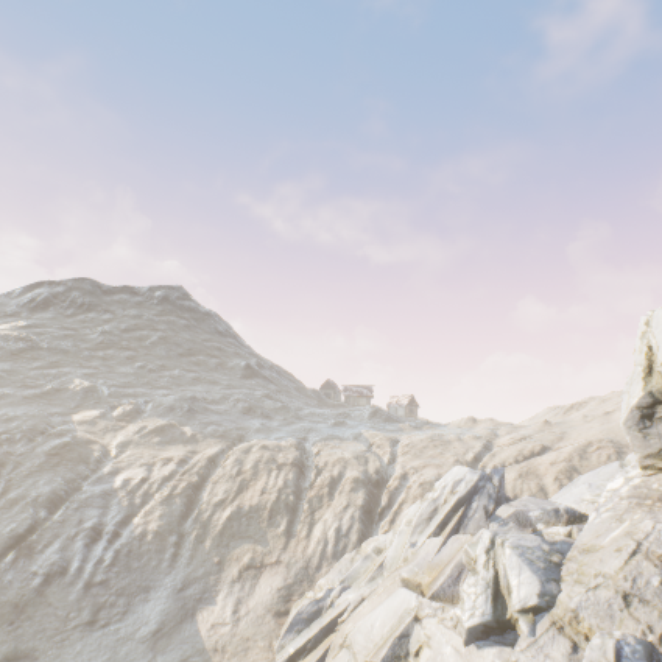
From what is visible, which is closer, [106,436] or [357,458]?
[357,458]

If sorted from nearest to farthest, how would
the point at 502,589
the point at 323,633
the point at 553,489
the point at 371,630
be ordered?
the point at 502,589 → the point at 371,630 → the point at 323,633 → the point at 553,489

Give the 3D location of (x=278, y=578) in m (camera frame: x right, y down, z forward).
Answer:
(-3.81, 17.44, 36.29)

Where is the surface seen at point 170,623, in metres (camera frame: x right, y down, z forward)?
(-10.06, 18.20, 32.05)

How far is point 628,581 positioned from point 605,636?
130 inches

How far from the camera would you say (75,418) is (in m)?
61.2

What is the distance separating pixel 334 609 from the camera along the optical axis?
3157 cm

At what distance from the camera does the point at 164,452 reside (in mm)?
54970

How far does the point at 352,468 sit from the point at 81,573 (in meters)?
25.1

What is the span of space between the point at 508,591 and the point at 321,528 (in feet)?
65.7

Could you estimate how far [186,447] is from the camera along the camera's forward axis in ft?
186

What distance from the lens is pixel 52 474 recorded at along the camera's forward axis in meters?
46.2

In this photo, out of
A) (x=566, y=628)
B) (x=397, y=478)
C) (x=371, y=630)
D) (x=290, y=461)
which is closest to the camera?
(x=566, y=628)

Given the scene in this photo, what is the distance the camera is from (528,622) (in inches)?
864

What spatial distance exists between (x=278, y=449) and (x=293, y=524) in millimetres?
13059

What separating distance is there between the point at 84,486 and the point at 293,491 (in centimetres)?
1863

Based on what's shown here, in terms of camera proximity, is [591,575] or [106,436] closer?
[591,575]

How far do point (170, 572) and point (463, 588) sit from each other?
21.9 m

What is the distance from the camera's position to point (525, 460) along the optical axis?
49.3m

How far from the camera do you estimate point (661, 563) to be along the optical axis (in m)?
20.4

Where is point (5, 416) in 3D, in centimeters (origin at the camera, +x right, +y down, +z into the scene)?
(-3695, 966, 5635)

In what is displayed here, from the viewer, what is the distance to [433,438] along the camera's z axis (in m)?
60.5

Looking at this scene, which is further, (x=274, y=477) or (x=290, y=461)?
(x=290, y=461)
